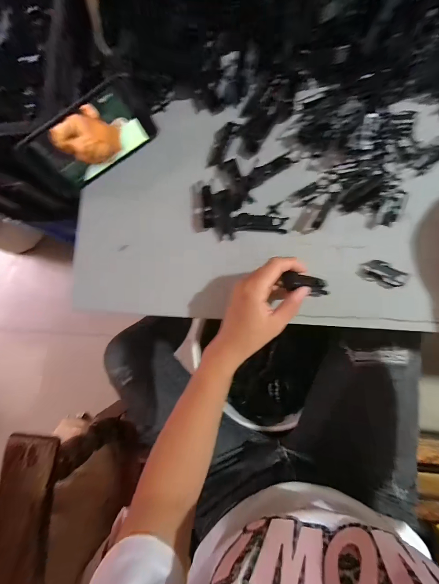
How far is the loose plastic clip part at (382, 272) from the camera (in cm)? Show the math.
Opposite edges: (360, 264), (405, 284)
Real span across the line of sight: about 5.8 cm
Span in pixels = sqrt((405 - 360)^2 + (284 - 264)^2) = 49 px
Focal length: about 270 px
Depth = focal length * real span / span in pixels = 270 * 5.8 / 49 = 32.0 cm
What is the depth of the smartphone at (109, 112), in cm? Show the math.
Opposite edges: (18, 153), (129, 75)
Real span across the line of sight: about 17.8 cm
Span in pixels = sqrt((129 - 18)^2 + (153 - 75)^2) = 136 px
Depth = focal length * real span / span in pixels = 270 * 17.8 / 136 = 35.3 cm
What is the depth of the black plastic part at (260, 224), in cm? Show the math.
Opposite edges: (233, 217), (287, 220)
Real span across the line of sight: about 6.9 cm
Span in pixels = sqrt((287 - 233)^2 + (220 - 217)^2) = 54 px
Depth = focal length * real span / span in pixels = 270 * 6.9 / 54 = 34.5 cm
